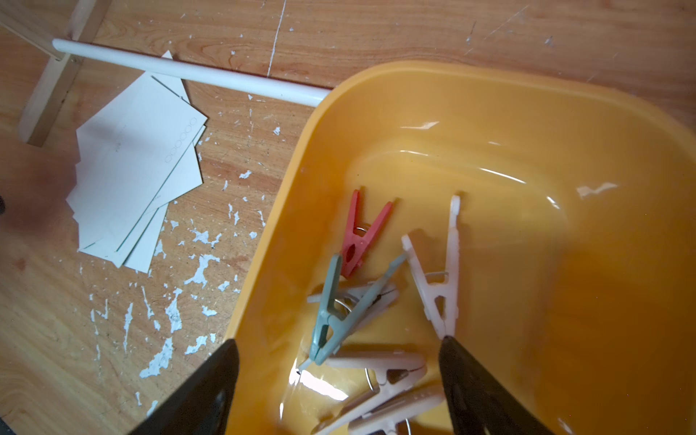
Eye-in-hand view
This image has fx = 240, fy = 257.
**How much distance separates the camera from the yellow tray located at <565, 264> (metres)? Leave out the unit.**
0.136

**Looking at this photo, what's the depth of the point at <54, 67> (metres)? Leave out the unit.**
0.288

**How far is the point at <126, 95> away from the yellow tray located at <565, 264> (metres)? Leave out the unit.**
0.410

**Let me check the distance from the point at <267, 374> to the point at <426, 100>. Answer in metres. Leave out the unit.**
0.177

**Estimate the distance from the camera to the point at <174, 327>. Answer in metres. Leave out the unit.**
0.199

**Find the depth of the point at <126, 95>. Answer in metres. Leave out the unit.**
0.266

